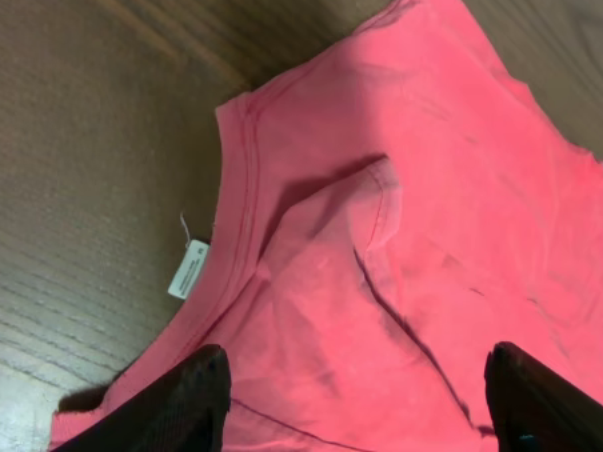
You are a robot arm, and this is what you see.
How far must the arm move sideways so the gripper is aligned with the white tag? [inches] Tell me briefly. I'd say 4.0 inches to the left.
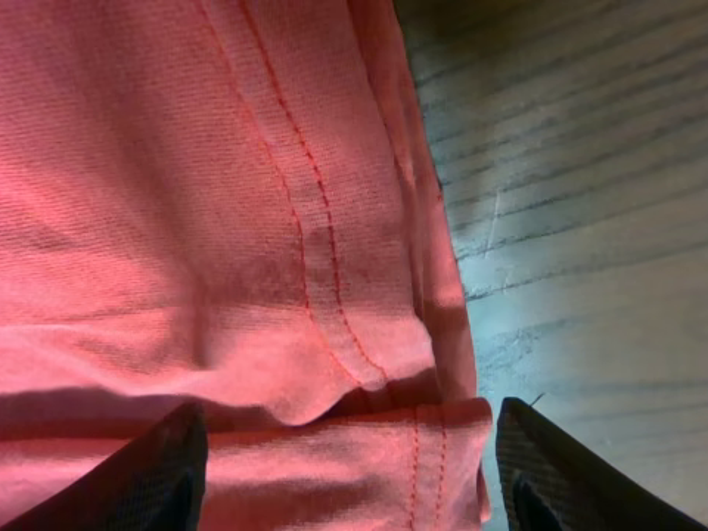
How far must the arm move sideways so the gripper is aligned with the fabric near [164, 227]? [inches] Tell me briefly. I'd say 1.3 inches to the left.
